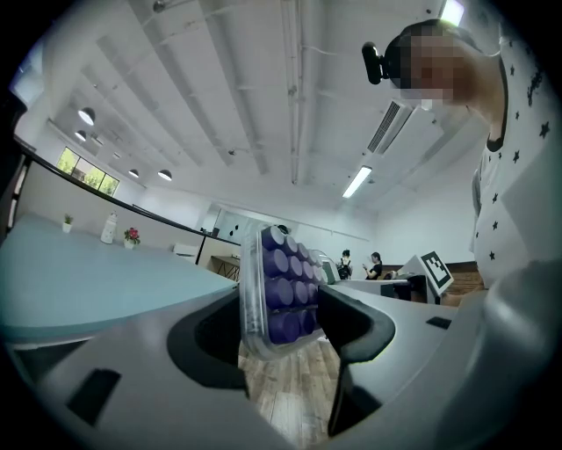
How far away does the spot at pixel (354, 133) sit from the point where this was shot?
about 2.11 m
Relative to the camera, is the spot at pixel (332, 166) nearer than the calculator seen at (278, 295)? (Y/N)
N
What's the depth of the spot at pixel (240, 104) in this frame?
about 2.11 m
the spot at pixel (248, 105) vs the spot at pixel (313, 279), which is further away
the spot at pixel (248, 105)
